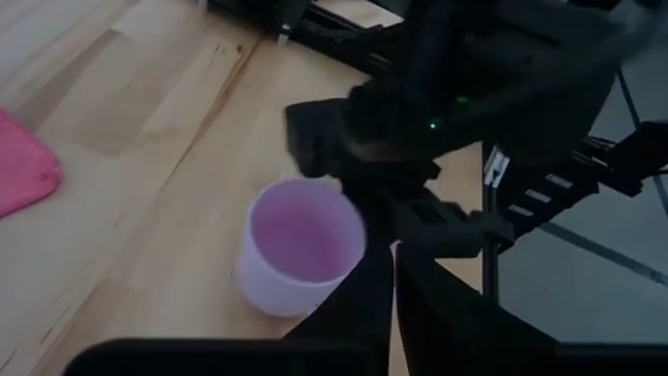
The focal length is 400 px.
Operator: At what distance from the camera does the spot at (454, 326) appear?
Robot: The spot at (454, 326) lies at roughly 6.1 cm from the camera.
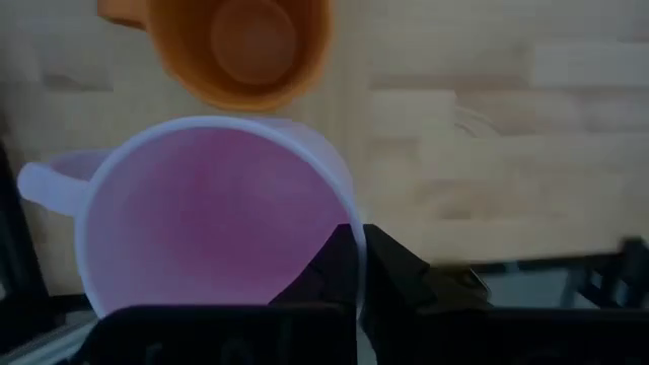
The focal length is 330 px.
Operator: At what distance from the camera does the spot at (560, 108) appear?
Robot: The spot at (560, 108) lies at roughly 34.5 cm from the camera.
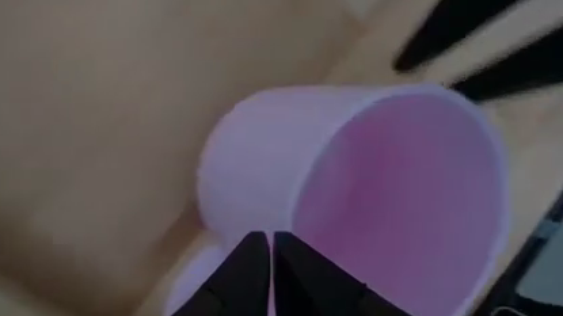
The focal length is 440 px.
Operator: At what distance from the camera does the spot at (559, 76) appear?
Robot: The spot at (559, 76) lies at roughly 13.3 cm from the camera.
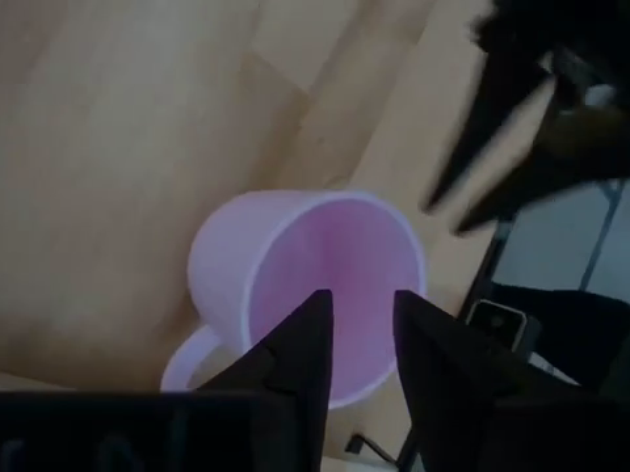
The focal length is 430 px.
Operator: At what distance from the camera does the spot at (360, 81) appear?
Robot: The spot at (360, 81) lies at roughly 26.1 cm from the camera.
